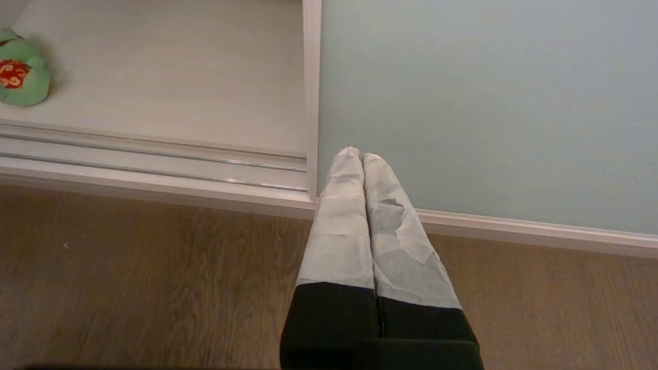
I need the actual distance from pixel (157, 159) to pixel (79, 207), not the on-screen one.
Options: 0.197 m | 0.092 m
0.197 m
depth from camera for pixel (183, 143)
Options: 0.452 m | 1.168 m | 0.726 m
0.726 m
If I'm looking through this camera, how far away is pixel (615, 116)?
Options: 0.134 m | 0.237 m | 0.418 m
0.418 m
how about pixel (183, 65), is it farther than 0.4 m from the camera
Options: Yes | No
Yes
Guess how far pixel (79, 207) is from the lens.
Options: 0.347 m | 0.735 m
0.735 m
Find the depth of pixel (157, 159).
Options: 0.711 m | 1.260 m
0.711 m
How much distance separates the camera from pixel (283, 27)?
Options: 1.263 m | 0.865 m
0.865 m
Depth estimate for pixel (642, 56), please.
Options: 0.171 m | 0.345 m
0.345 m
